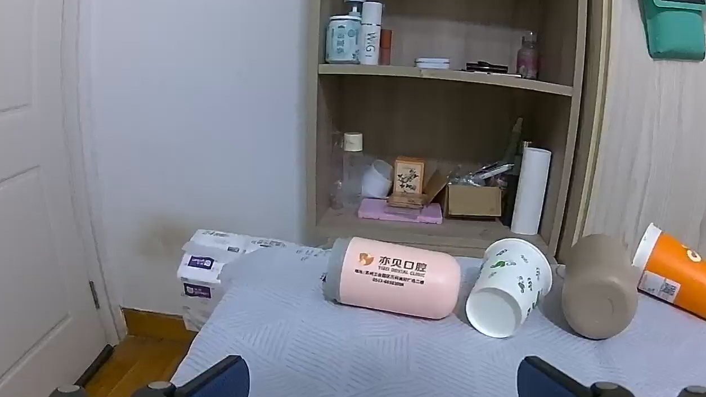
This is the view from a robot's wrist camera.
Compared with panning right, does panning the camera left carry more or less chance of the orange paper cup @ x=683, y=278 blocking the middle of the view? less
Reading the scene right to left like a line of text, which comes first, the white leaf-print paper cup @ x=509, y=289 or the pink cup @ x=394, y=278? the white leaf-print paper cup
